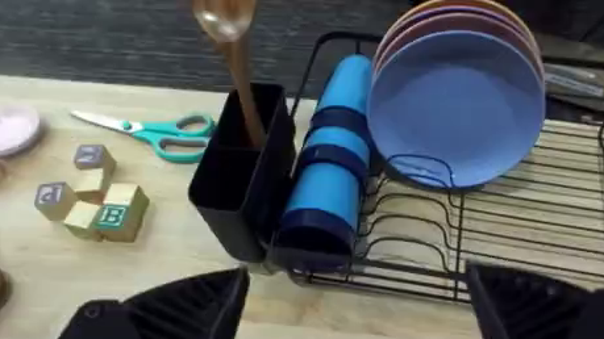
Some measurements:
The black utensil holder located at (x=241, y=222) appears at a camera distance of 40.6 cm.
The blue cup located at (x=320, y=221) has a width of 6.6 cm.
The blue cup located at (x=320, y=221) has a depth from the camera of 43.2 cm.
